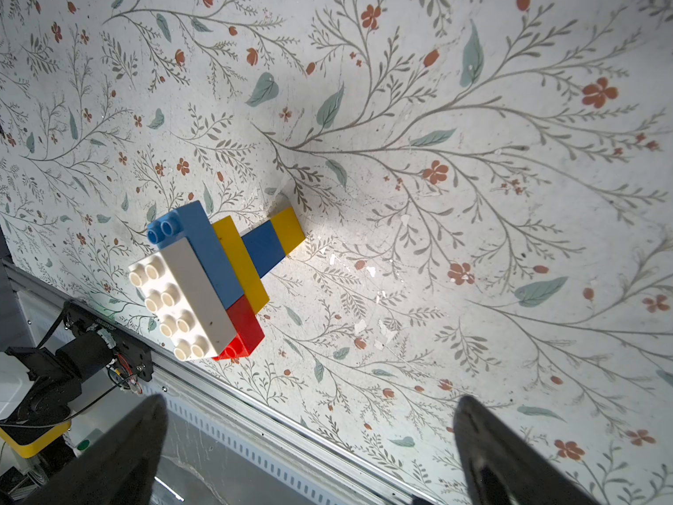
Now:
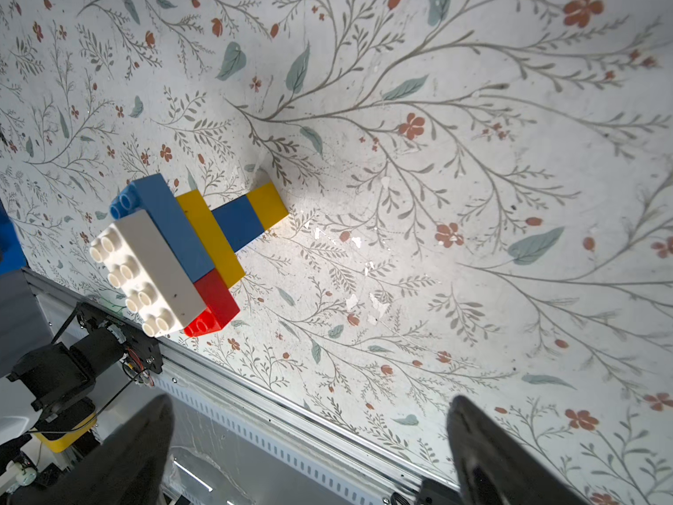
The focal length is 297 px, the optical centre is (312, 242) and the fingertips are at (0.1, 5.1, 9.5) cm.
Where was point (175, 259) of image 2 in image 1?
[211, 287]
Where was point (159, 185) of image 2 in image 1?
[197, 212]
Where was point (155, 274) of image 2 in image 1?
[194, 302]
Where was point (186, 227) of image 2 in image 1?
[221, 254]
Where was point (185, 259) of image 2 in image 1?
[219, 286]
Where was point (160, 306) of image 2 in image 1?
[196, 333]
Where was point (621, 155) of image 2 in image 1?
[623, 220]
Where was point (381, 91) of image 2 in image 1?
[409, 137]
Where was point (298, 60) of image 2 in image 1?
[331, 98]
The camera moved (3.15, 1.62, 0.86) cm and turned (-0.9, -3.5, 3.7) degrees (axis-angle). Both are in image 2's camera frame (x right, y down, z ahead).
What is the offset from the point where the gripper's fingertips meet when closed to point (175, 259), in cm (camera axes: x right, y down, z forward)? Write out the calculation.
In image 1: (211, 287)
Lens distortion: small
With the camera's turn undone = (211, 287) rotated by (0.9, 3.5, -3.7) degrees = (234, 287)
Parallax in x = 234 - 175 = 59 px
Pixels from centre = 234 - 312 = -78 px
Depth = (focal length · move right - pixels from centre · move ahead) / parallax = (297 · 3.15 - (-78) · 0.86) / 59 = (935.55 - (-67.08)) / 59 = 1002.63 / 59 = 17.0 cm
Right of the camera = (x - centre x) · depth / focal length = (175 - 312) · 17.0 / 297 = -7.8 cm
Down from the camera = (y - centre y) · depth / focal length = (259 - 242) · 17.0 / 297 = 1.0 cm
Offset = (right, down, depth) - fingertips = (-7.8, 1.0, 17.0) - (0.1, 5.1, 9.5) = (-7.9, -4.1, 7.5) cm
Would the fingertips close on that exact spot? no
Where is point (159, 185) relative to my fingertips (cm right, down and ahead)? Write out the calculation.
In image 1: (197, 212)
Lens distortion: small
With the camera's turn undone = (197, 212) rotated by (0.9, 3.5, -3.7) degrees = (215, 215)
Parallax in x = 215 - 159 = 56 px
Pixels from centre = 215 - 312 = -97 px
Depth = (focal length · move right - pixels from centre · move ahead) / parallax = (297 · 3.15 - (-97) · 0.86) / 56 = (935.55 - (-83.42)) / 56 = 1018.97 / 56 = 18.2 cm
Right of the camera ≈ -9.4 cm
Down from the camera ≈ -3.2 cm
Offset = (right, down, depth) - fingertips = (-9.4, -3.2, 18.2) - (0.1, 5.1, 9.5) = (-9.5, -8.3, 8.7) cm
Would the fingertips close on that exact spot? no
